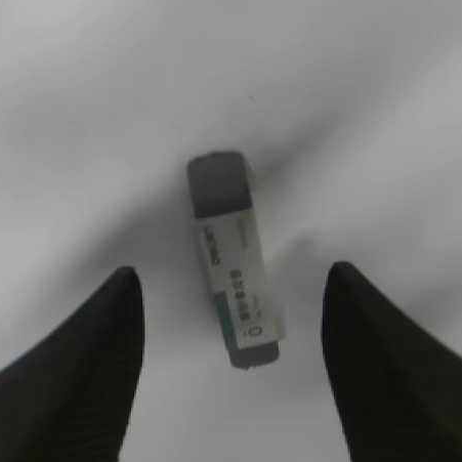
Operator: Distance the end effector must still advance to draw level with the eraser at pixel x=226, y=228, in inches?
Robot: 0.6 in.
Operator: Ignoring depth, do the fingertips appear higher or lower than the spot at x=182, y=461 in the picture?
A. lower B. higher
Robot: B
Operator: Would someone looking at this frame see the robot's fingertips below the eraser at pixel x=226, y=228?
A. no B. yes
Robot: B
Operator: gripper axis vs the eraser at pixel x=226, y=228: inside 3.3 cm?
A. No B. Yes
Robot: B
